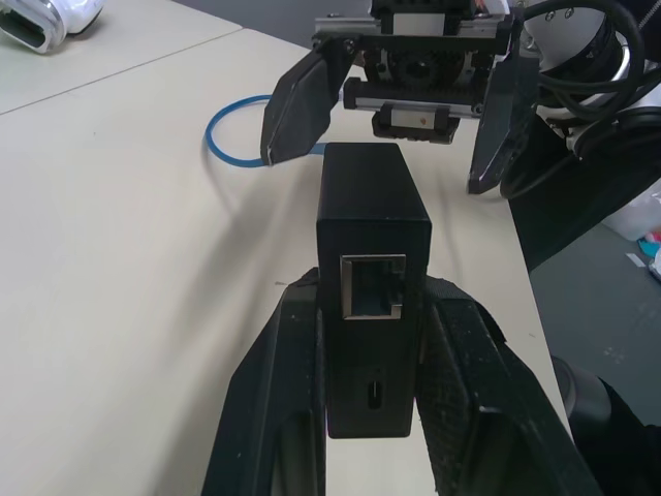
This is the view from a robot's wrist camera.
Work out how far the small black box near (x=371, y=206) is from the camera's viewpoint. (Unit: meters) The depth is 0.077 m.
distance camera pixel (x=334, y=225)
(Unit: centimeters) Its depth is about 7.3 cm.
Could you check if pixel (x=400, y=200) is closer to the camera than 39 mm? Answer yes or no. no
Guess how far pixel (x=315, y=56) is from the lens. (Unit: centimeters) It's about 15.4 cm away.
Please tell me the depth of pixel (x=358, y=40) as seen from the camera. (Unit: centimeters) The camera is 15.9 cm from pixel (x=358, y=40).
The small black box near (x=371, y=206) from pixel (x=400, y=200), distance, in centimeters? approx 0.6 cm
